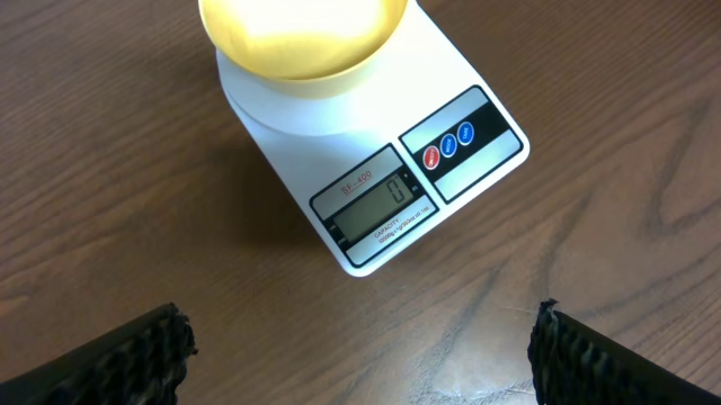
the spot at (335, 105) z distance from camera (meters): 0.235
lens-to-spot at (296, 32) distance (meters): 0.228
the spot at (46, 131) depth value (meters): 0.282
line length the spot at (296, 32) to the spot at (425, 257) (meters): 0.168
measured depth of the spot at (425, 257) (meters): 0.249
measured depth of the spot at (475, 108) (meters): 0.248
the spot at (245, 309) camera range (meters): 0.248
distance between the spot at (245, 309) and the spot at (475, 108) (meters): 0.208
